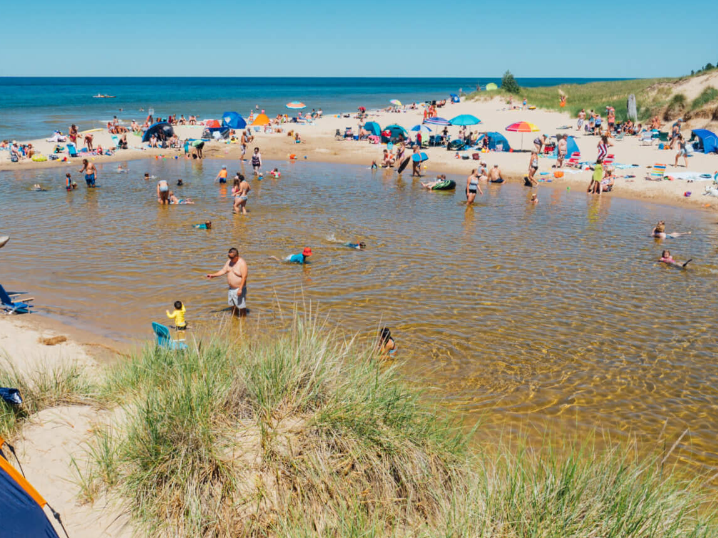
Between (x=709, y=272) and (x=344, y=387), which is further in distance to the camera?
(x=709, y=272)

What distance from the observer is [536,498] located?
5.64 metres

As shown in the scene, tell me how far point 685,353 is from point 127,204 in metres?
20.4

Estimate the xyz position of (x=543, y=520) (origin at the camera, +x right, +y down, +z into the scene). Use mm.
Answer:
(1398, 2000, 5507)

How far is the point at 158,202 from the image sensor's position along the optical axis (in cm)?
2605

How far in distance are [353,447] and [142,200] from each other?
76.2 ft

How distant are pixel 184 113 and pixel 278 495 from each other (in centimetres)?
7550

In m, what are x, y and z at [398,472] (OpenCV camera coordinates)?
(0.32, 1.91, 6.25)

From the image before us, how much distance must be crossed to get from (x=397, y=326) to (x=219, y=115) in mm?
63479

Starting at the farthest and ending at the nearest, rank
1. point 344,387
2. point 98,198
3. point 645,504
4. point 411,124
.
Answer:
point 411,124 > point 98,198 > point 344,387 > point 645,504

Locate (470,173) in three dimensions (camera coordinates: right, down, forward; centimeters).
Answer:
(488, -449, 3270)

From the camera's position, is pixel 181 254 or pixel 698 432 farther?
pixel 181 254

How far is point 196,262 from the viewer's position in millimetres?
17568

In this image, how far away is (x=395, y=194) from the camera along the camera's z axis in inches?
1195

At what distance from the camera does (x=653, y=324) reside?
14.7 m

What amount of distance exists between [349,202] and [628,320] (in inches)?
588

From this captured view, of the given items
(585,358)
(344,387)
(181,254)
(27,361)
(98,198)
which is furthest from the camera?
(98,198)

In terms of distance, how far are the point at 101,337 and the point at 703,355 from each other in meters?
11.0

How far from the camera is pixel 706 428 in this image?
10.2 m

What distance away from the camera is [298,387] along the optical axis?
683 centimetres

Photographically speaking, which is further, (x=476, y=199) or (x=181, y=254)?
(x=476, y=199)

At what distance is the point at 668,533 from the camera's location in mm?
5198

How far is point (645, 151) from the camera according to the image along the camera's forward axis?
41872 mm
